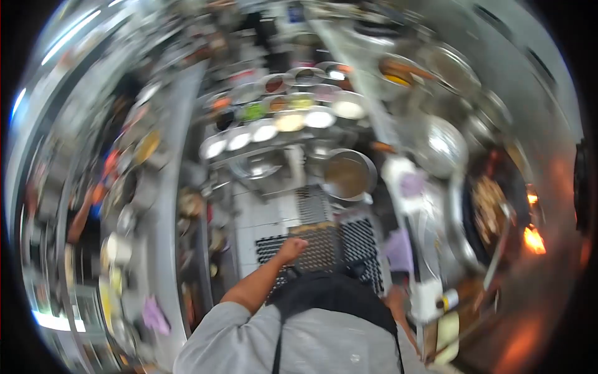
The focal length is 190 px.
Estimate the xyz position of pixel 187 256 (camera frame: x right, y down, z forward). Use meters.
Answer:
(-0.618, 0.384, 0.884)

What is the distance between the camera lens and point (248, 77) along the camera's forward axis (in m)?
1.826

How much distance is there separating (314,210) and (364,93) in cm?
89.5

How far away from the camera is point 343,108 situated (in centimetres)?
72.9

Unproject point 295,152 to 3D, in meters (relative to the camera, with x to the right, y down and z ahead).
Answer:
(-0.020, -0.207, 1.137)

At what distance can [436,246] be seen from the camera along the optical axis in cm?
52.2

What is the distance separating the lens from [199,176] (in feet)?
3.311

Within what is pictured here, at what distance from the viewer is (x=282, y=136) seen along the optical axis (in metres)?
0.799

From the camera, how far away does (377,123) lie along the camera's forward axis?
0.735 metres

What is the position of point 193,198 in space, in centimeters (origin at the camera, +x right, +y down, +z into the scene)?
(-55.0, 5.7, 89.9)

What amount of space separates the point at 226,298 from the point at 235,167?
34.70 inches

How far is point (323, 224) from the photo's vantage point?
1.361m

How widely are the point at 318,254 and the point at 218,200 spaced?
31.64 inches

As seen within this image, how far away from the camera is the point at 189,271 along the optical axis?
2.948ft

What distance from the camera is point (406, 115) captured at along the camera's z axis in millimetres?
739
